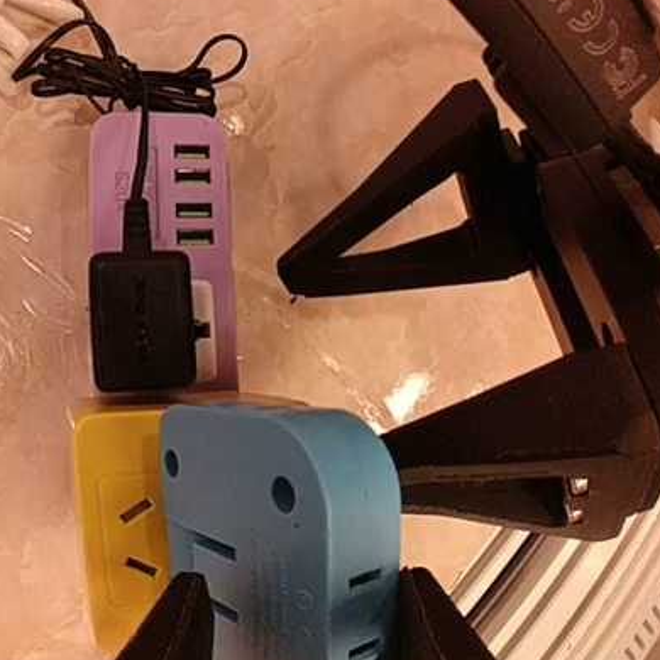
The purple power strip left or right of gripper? left
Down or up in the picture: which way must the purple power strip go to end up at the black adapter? down
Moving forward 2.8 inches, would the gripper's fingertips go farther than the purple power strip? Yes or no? No.
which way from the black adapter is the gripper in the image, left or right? right
